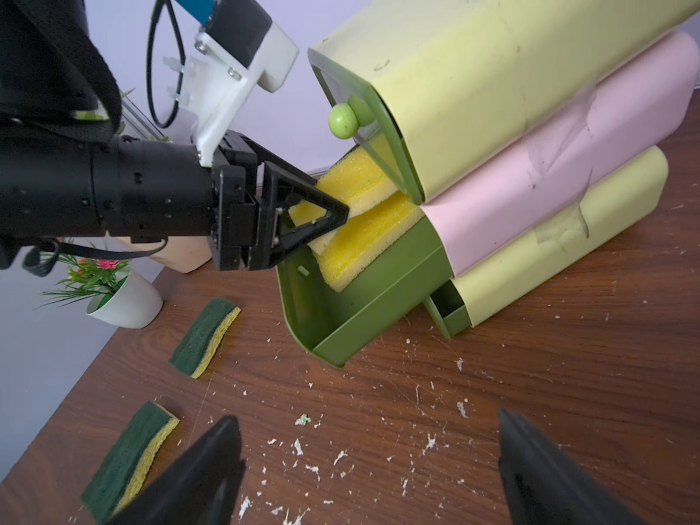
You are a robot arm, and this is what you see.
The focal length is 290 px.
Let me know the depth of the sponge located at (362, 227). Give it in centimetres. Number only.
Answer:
28.6
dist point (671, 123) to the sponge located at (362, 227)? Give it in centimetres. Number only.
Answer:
23.4
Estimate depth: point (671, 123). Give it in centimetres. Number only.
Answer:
20.0
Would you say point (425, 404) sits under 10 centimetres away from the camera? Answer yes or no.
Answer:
no
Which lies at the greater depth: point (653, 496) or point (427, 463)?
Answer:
point (427, 463)
